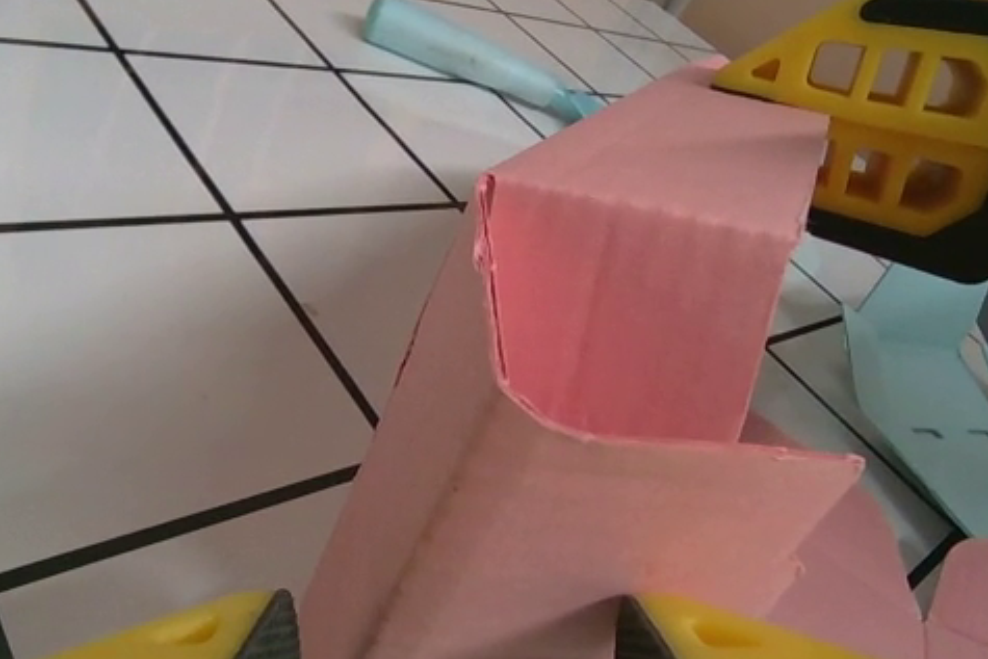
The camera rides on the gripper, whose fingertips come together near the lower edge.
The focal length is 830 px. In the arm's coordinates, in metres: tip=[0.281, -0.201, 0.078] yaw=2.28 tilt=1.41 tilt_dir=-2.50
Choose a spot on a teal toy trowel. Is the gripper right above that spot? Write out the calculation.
Teal toy trowel: pixel (400, 25)
Where the gripper would land: (457, 630)
Gap right in the picture ~ -0.010 m
Gap up in the picture ~ 0.358 m
Picture right, in the arm's axes = (cos(yaw), sin(yaw)) = (cos(2.28), sin(2.28)) = (-0.651, 0.759)
Picture up, in the arm's axes = (-sin(yaw), cos(yaw)) = (-0.759, -0.651)
Move = gap right * picture right + gap up * picture up = -0.010 * (-0.651, 0.759) + 0.358 * (-0.759, -0.651) = (-0.265, -0.241) m
Goal = tip + move = (0.281, -0.201) + (-0.265, -0.241) = (0.016, -0.442) m
Length of the move = sqrt((-0.265)**2 + (-0.241)**2) = 0.358 m
Lined up (within 0.02 m)? 0.358 >= 0.02, so no
